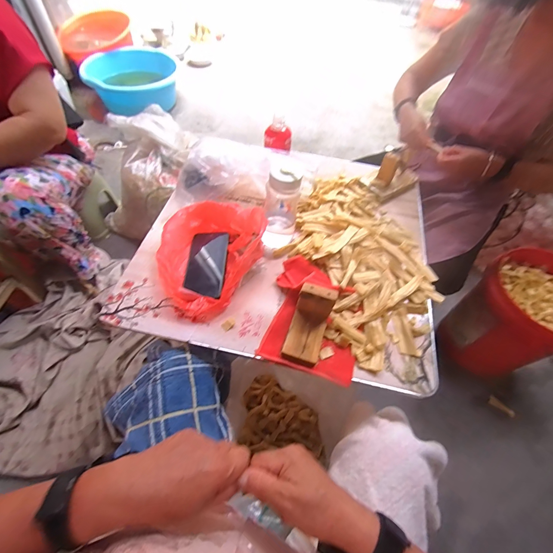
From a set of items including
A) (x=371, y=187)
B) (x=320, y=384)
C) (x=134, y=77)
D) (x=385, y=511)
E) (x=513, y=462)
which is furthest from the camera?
(x=134, y=77)

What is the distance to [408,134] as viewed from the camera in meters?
0.841

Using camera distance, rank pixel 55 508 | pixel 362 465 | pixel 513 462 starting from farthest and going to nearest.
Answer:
pixel 513 462, pixel 362 465, pixel 55 508

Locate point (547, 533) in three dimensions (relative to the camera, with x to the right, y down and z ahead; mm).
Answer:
(731, 695, 799)

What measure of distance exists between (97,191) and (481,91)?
1336mm

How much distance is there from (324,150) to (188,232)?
1.701 m

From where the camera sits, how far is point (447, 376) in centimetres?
101.6

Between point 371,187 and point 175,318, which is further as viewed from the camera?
point 371,187

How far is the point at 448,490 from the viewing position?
0.850m

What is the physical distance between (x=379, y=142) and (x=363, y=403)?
78.73 inches

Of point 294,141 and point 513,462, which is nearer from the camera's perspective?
point 513,462

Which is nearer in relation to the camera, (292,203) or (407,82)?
(292,203)

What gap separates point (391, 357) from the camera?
526mm

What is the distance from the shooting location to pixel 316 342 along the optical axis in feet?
1.673

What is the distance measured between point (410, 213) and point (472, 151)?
8.99 inches

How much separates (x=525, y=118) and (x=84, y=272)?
4.274 feet

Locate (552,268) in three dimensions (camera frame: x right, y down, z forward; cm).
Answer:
(85.0, -2.6, 91.2)

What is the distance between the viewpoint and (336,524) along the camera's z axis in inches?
10.64

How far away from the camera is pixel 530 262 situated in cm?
94.1

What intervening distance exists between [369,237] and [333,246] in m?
0.092

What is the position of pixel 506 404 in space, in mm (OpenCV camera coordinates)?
(792, 441, 1019)

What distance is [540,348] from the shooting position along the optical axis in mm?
829

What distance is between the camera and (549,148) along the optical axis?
2.389ft
